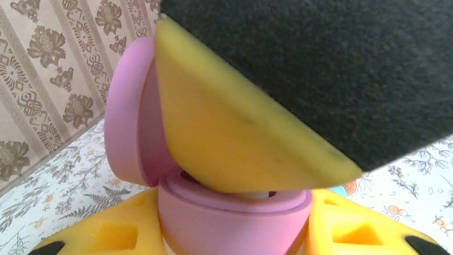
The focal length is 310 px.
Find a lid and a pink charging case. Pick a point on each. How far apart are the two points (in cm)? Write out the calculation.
Lid: pixel (139, 157), depth ≈ 6.6 cm
Pink charging case: pixel (233, 235), depth ≈ 6.1 cm
Gap in the image plane ≈ 2.5 cm
Depth gap = 6.6 - 6.1 = 0.5 cm
Straight-line distance = √(gap in the image plane² + depth gap²) = √(2.5² + 0.5²) = 2.5 cm
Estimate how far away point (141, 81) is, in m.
0.065
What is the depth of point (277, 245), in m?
0.064
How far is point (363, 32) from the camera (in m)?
0.035
